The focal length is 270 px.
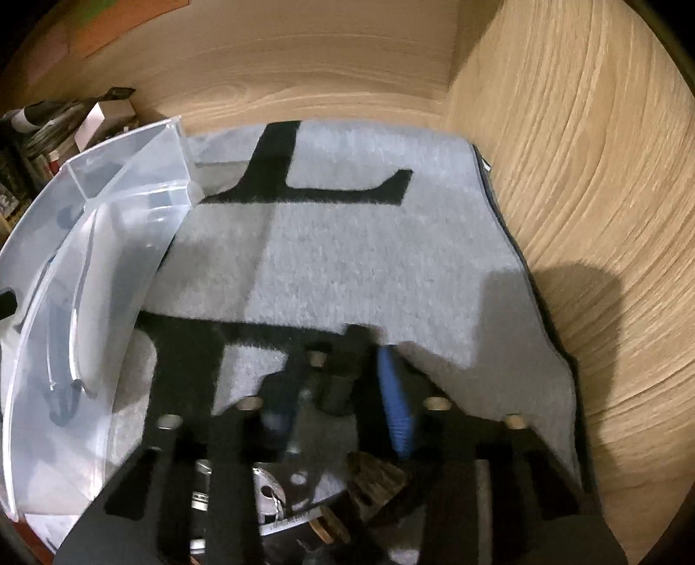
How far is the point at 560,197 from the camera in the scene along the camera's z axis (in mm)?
115

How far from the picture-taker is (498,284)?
0.484 feet

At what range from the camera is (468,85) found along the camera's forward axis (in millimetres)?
195

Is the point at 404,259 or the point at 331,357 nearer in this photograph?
the point at 331,357

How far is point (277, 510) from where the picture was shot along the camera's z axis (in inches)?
3.01

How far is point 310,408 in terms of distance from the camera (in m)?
0.11

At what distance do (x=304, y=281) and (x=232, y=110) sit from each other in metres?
0.29

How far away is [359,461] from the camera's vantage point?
0.279 feet

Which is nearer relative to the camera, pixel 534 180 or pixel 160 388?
pixel 160 388

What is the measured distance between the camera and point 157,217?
0.18 metres

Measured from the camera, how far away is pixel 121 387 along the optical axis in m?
0.11

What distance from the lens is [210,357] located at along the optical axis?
0.12 meters

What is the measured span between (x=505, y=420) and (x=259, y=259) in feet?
0.49

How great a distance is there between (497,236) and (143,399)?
0.819 feet

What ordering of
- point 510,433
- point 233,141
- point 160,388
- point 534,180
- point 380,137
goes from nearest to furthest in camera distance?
point 510,433, point 160,388, point 534,180, point 380,137, point 233,141

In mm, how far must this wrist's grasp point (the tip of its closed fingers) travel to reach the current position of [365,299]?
36

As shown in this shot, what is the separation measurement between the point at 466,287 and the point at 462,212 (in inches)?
2.76

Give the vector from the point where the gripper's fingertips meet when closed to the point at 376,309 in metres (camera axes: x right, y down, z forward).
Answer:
(0.018, -0.025, 0.011)

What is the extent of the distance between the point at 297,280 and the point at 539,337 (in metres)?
0.15

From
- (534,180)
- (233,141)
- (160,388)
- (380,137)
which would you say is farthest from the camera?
(233,141)

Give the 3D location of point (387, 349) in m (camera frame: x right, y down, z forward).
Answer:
(0.020, 0.027, 0.114)

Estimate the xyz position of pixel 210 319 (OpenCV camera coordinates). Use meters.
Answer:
(-0.072, 0.017, 0.135)

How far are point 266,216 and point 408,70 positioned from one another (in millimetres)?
253

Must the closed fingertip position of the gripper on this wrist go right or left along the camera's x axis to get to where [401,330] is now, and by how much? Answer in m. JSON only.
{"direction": "right", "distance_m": 0.030}

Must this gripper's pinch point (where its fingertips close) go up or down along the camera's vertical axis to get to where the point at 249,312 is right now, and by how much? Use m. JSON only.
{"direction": "up", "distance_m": 0.023}

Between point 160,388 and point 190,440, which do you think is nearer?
point 190,440

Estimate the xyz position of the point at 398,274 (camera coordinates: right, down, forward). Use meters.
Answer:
(0.034, -0.008, 0.154)
